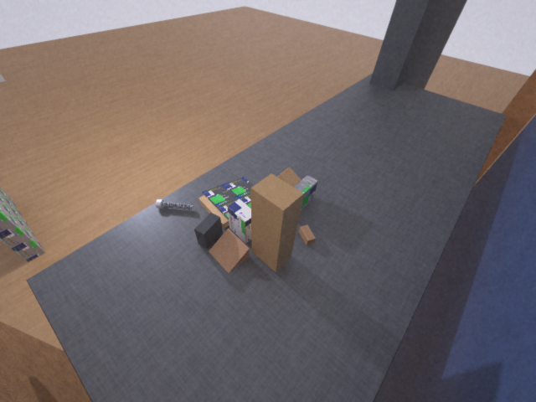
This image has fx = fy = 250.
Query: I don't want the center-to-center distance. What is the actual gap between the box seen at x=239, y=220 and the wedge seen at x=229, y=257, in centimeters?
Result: 2
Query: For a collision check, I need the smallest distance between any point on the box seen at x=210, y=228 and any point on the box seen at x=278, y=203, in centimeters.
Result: 10
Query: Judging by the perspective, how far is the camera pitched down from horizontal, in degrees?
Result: 47
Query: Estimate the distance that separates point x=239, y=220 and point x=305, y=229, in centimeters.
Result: 18
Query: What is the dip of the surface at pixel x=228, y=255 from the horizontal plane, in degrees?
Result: 31
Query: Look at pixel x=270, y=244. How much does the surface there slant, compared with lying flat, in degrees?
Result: 90
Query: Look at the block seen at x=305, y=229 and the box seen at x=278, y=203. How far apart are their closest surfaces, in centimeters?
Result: 5
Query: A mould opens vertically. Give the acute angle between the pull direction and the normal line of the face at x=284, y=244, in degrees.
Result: 90
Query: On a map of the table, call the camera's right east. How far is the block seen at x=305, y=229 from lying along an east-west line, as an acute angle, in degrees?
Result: 70
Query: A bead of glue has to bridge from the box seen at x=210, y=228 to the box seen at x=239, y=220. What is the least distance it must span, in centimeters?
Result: 2
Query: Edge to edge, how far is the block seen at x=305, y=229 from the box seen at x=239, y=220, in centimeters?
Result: 11
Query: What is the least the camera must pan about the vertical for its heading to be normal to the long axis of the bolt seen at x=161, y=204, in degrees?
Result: 6
